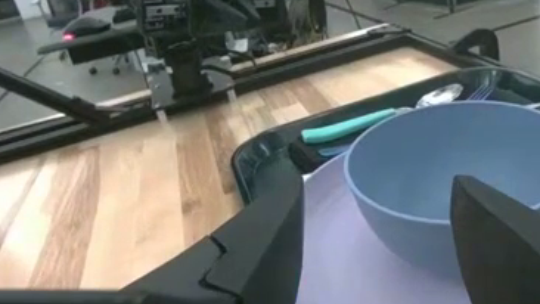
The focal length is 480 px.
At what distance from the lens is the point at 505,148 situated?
1.079 feet

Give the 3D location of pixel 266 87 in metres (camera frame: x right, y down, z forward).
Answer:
(-0.004, -0.098, 0.733)

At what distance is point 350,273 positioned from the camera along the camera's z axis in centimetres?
32.6

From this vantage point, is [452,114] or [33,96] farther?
[33,96]

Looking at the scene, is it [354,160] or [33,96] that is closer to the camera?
[354,160]

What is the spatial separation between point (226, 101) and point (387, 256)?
44.5 cm

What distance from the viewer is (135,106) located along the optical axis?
0.739 meters

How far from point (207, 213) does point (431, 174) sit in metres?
0.213

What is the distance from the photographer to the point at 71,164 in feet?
2.134

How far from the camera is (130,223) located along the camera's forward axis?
1.590 feet

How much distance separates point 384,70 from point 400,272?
0.430 meters

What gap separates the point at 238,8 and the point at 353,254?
1.081ft

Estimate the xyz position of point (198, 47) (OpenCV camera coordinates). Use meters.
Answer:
(-0.104, -0.155, 0.722)

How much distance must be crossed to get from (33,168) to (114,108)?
0.139m

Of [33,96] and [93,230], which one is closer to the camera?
[93,230]

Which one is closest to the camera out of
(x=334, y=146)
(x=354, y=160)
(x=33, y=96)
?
(x=354, y=160)

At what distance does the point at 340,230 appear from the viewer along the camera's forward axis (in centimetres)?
36.5

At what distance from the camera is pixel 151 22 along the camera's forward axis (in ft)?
1.804

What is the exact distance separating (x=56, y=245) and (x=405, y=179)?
0.330 metres

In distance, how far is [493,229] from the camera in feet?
0.263

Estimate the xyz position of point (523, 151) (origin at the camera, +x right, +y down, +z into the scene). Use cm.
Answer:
(17.7, 0.0, 31.7)

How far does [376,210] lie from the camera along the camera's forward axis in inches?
10.33

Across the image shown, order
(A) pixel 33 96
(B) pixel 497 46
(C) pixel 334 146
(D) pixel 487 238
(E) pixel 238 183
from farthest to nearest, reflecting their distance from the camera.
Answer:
1. (A) pixel 33 96
2. (B) pixel 497 46
3. (C) pixel 334 146
4. (E) pixel 238 183
5. (D) pixel 487 238
